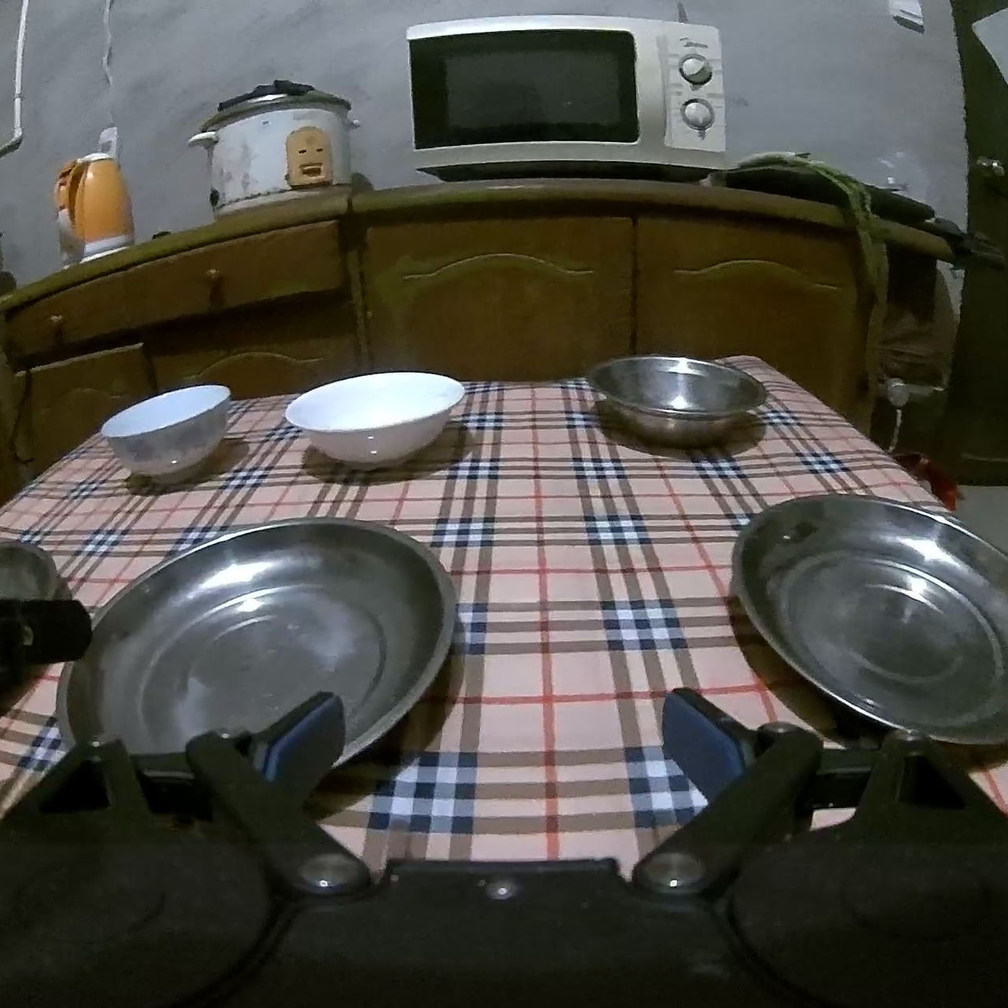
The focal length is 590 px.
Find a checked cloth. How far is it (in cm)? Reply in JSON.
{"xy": [584, 546], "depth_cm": 37.2}
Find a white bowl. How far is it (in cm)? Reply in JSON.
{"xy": [360, 438], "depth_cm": 43.1}
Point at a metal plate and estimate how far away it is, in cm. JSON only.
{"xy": [902, 614], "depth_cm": 28.9}
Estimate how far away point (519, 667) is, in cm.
28.1
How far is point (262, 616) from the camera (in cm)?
32.1
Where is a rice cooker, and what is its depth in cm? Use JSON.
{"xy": [276, 141], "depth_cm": 75.9}
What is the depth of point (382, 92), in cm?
96.9
